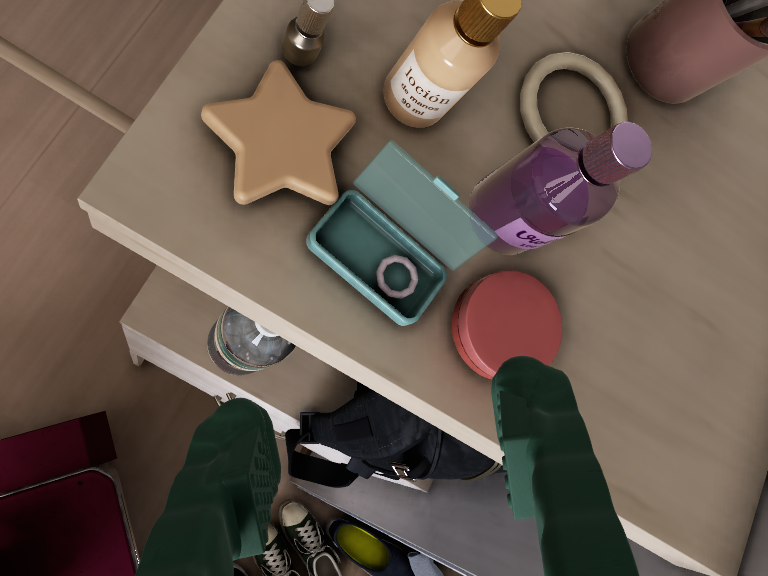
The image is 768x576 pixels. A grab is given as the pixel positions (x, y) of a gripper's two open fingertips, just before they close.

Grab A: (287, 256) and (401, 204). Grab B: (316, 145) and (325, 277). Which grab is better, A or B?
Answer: A

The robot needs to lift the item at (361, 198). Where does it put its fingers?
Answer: [[286, 257], [349, 169]]

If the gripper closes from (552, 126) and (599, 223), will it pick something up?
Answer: Yes

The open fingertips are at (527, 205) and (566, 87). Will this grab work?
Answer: No

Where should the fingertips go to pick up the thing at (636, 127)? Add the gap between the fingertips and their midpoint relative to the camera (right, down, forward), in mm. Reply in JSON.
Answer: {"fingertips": [[569, 127], [612, 207]], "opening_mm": 46, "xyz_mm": [105, -61, 340]}

